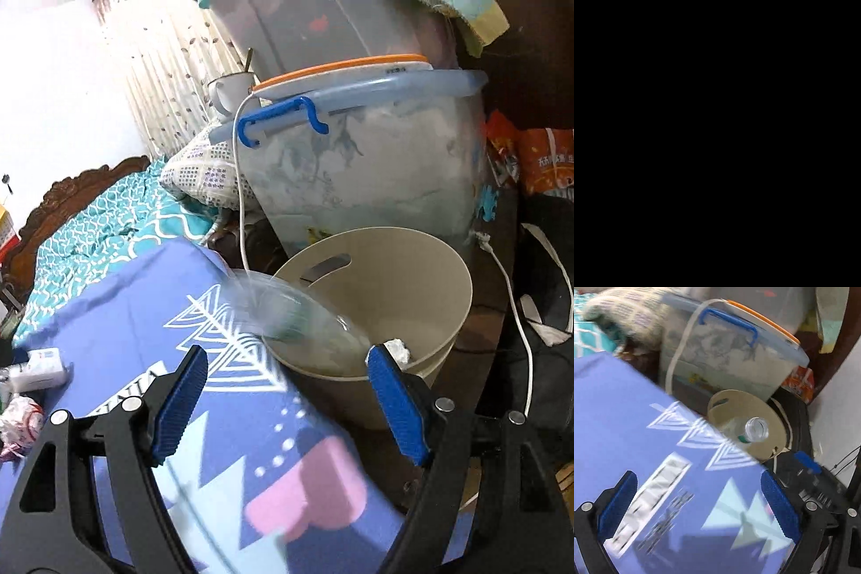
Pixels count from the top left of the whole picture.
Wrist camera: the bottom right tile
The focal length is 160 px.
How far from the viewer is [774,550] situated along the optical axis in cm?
19.8

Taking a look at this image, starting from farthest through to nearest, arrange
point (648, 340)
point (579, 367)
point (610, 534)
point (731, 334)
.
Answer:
point (648, 340)
point (731, 334)
point (579, 367)
point (610, 534)

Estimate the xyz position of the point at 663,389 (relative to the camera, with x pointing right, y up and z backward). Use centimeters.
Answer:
(-21.0, 16.4, -61.2)

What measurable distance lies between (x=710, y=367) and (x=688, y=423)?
0.830 ft

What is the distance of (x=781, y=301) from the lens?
1.095ft

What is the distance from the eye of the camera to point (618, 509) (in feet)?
0.241

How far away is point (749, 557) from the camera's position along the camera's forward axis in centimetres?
18.2

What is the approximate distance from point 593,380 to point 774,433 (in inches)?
19.10

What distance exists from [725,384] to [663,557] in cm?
47.3

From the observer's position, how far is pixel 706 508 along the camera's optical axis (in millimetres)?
212

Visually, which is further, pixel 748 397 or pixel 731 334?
pixel 748 397

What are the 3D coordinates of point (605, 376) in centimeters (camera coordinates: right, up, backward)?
(-25.5, 12.7, -29.9)

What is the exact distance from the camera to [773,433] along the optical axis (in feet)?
1.465

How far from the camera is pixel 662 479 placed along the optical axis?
21.5cm

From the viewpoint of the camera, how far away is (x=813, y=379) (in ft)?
3.489

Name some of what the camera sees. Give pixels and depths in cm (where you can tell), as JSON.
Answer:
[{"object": "clear plastic bottle", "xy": [754, 431]}, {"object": "blue patterned tablecloth", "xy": [579, 421], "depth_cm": 21.2}, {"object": "beige bin", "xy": [774, 421], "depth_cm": 45.3}]

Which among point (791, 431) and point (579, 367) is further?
point (791, 431)

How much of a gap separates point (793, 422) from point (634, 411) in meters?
0.787
